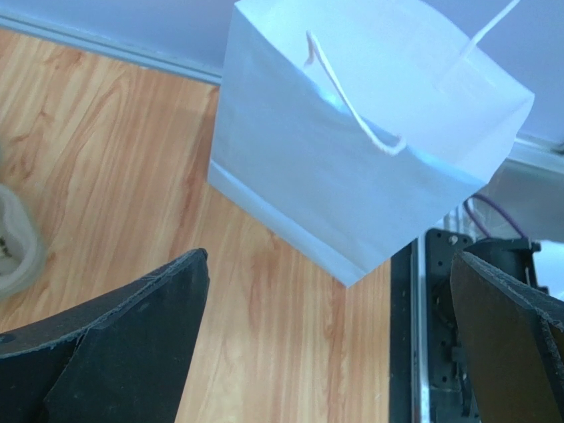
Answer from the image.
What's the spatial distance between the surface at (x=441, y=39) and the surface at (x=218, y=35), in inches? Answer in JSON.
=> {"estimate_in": 13.3}
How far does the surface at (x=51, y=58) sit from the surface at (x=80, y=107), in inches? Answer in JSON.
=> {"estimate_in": 3.0}
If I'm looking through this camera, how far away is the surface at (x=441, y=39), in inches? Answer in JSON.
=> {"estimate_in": 13.7}
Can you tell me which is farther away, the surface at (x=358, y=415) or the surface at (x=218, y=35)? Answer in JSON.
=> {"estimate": "surface at (x=218, y=35)"}
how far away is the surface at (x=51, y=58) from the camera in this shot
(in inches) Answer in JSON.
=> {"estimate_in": 21.5}
